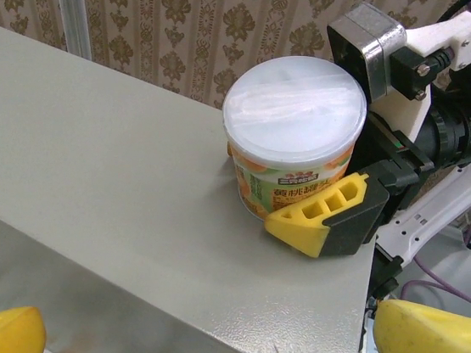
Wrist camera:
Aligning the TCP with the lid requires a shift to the right.
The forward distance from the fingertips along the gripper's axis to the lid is 113 millimeters.
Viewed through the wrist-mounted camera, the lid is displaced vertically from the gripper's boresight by 37 millimeters up.
